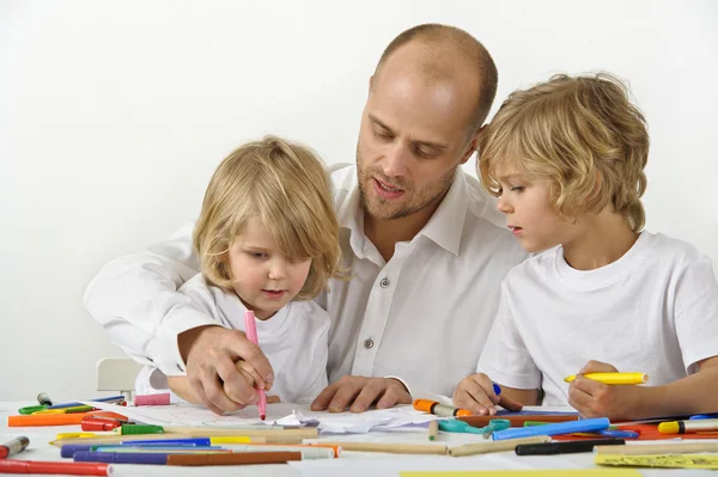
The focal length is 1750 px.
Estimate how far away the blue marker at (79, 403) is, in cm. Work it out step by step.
Edge pixels: (47, 408), (124, 397)
Physical span across the view ≈ 11.5 cm
Span in pixels = √((124 - 47)² + (408 - 397)²) = 78 px
Distance from the camera = focal length · physical span / span in pixels = 1750 · 11.5 / 78 = 258.0 cm
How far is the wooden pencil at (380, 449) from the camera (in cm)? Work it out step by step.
Edge pixels: (311, 444), (448, 448)
Physical span across the view ≈ 15.4 cm
Span in pixels = √((448 - 311)² + (448 - 444)²) = 137 px
Distance from the camera = focal length · physical span / span in pixels = 1750 · 15.4 / 137 = 196.7 cm
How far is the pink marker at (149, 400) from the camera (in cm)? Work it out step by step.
Edge pixels: (133, 401), (170, 398)
Physical span across the view ≈ 5.1 cm
Span in pixels = √((170 - 133)² + (401 - 398)²) = 37 px
Distance from the camera = focal length · physical span / span in pixels = 1750 · 5.1 / 37 = 241.2 cm
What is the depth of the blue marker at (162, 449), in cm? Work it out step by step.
Edge pixels: (94, 449), (230, 449)
Physical span across the view ≈ 14.7 cm
Span in pixels = 230 - 94 = 136 px
Distance from the camera = focal length · physical span / span in pixels = 1750 · 14.7 / 136 = 189.2 cm
